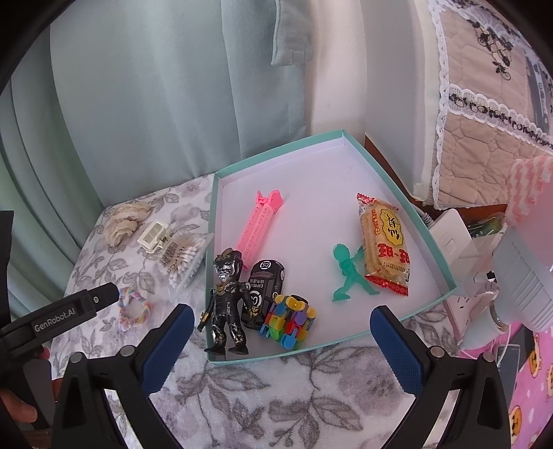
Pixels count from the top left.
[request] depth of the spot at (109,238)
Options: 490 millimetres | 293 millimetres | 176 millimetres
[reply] 293 millimetres
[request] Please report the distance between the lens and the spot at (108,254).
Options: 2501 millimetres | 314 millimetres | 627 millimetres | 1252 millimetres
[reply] 314 millimetres
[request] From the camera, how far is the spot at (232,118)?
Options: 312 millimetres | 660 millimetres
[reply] 312 millimetres
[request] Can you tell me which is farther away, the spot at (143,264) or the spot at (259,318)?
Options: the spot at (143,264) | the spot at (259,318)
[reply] the spot at (143,264)
